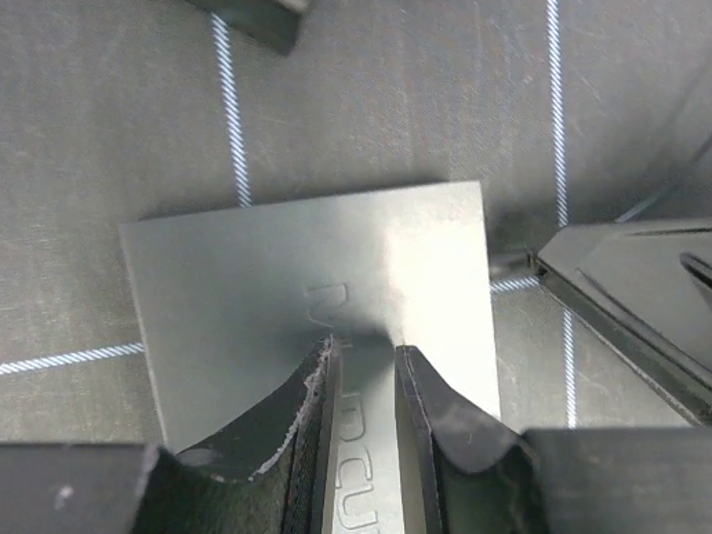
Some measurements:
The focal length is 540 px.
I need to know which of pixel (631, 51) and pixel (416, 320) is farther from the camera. pixel (631, 51)
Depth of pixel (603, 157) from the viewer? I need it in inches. 7.5 in
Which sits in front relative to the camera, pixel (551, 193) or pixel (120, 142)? pixel (120, 142)
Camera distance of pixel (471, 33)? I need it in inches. 7.0 in
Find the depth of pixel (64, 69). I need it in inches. 6.1 in
